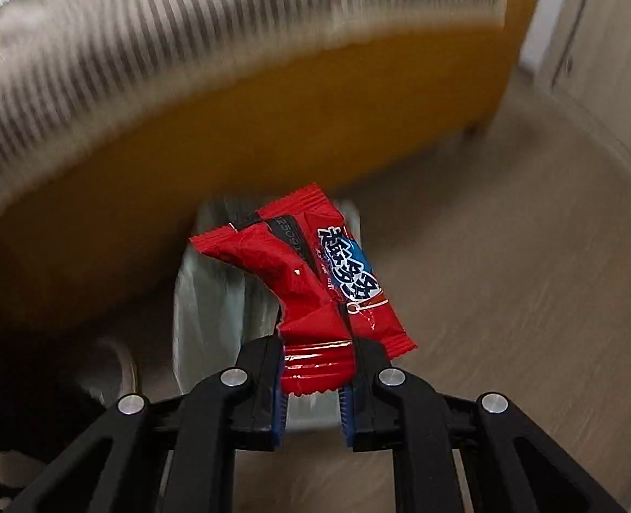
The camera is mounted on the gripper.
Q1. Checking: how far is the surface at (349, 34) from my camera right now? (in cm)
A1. 30.9

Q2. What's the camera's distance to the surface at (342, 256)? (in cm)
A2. 13.5

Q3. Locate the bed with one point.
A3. (260, 123)

